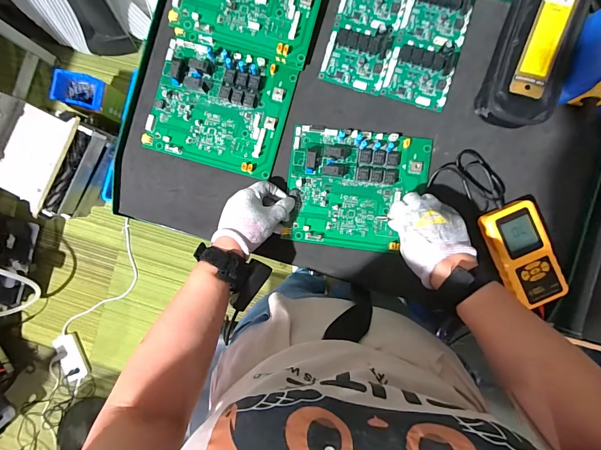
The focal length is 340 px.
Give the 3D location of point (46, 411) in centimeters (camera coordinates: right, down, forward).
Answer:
(-106.7, 78.4, 135.4)

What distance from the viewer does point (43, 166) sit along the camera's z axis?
98.2 cm

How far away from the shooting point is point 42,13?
112.6 centimetres

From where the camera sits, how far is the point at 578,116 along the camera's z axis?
0.497 metres

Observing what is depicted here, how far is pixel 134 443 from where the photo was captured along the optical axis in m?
0.299

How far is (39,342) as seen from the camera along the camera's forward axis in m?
1.363

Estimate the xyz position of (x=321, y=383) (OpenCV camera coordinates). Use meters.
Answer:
(0.014, 0.110, 0.236)

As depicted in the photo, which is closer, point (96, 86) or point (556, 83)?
point (556, 83)

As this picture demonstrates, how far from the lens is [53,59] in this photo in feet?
4.244

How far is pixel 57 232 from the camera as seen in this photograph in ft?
4.358

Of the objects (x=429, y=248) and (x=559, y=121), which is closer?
(x=429, y=248)

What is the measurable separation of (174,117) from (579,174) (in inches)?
23.53

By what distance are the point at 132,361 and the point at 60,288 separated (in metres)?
1.327

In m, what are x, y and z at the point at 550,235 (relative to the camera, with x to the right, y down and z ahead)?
(0.356, 0.015, 0.508)

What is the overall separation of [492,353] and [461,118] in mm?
329

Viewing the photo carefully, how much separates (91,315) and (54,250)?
1.017ft

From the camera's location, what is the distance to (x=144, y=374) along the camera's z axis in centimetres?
32.5

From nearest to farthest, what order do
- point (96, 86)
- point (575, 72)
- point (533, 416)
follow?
point (533, 416)
point (575, 72)
point (96, 86)

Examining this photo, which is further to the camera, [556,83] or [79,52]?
[79,52]

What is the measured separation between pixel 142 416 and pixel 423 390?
253 mm

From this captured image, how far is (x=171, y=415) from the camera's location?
0.327 meters

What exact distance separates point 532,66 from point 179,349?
0.564 m

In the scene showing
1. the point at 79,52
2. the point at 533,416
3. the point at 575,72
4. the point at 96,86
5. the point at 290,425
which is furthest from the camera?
the point at 79,52
